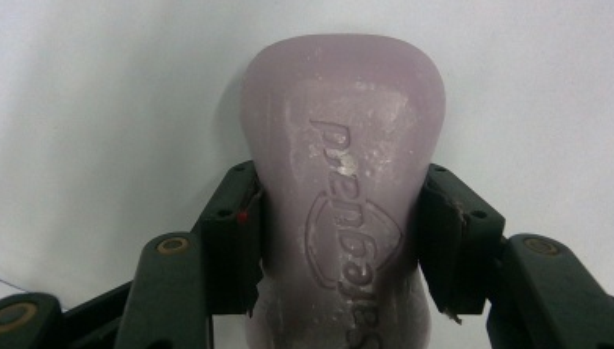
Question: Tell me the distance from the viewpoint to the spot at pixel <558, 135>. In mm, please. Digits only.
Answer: 107

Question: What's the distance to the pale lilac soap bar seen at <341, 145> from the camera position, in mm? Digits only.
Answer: 77

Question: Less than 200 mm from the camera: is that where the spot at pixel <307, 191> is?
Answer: yes

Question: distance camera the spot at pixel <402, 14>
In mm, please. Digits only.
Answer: 101

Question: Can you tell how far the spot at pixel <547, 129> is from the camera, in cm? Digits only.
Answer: 10.7

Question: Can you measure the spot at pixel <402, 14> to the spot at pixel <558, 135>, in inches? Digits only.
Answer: 2.4

